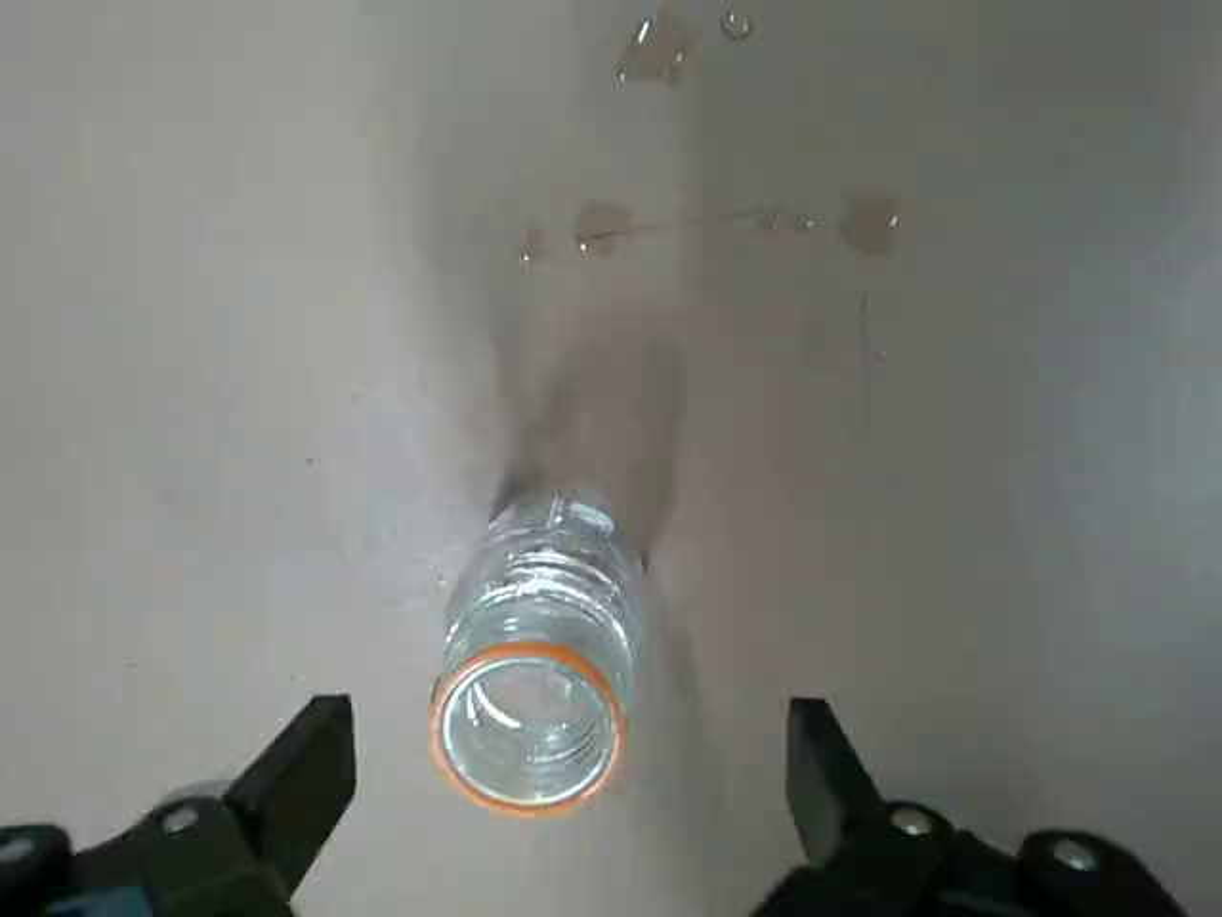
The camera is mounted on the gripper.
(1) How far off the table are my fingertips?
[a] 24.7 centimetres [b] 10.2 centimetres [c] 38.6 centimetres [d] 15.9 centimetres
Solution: [b]
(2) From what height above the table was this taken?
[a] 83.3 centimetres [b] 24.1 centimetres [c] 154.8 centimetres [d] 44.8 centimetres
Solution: [b]
